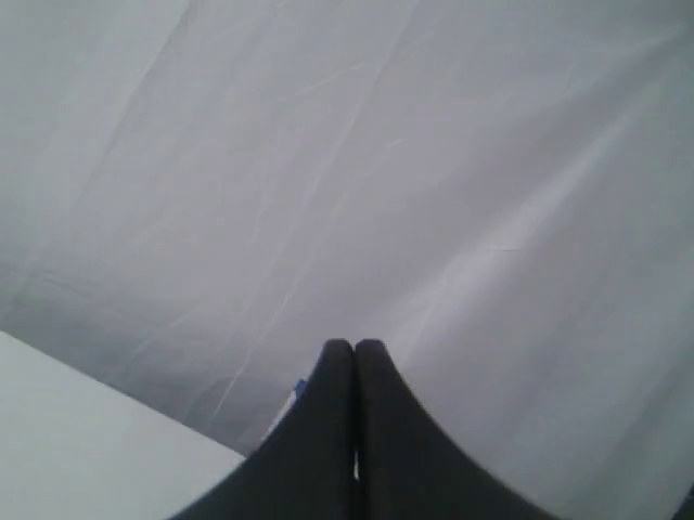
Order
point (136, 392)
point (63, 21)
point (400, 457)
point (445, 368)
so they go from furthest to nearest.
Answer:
point (445, 368) → point (136, 392) → point (63, 21) → point (400, 457)

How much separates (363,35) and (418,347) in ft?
1.55

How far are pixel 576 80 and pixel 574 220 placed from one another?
0.695 ft

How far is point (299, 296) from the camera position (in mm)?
801

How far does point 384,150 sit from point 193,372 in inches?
16.99

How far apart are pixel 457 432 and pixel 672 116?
603 mm

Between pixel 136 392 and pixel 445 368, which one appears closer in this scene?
pixel 136 392

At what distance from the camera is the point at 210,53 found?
0.73 metres

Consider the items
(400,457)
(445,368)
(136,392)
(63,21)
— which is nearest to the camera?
(400,457)

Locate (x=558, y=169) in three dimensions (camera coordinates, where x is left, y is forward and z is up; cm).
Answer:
(-32.7, 82.4, 10.2)

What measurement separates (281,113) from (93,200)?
11.18 inches

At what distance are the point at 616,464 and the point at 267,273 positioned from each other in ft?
2.24

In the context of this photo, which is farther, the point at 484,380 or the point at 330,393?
the point at 484,380

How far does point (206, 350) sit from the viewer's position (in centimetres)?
79.0

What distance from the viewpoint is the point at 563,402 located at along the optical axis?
890 mm

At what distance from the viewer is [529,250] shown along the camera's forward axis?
839 mm

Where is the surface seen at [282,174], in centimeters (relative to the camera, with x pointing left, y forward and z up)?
(9.2, 76.9, 8.8)

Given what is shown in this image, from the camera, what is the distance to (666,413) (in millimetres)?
921

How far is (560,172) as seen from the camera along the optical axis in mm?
825

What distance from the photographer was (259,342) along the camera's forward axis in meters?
0.80

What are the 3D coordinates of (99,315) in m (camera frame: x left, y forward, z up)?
(0.348, 0.759, -0.113)

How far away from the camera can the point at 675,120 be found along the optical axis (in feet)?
2.76

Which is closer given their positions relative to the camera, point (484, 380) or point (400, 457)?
point (400, 457)
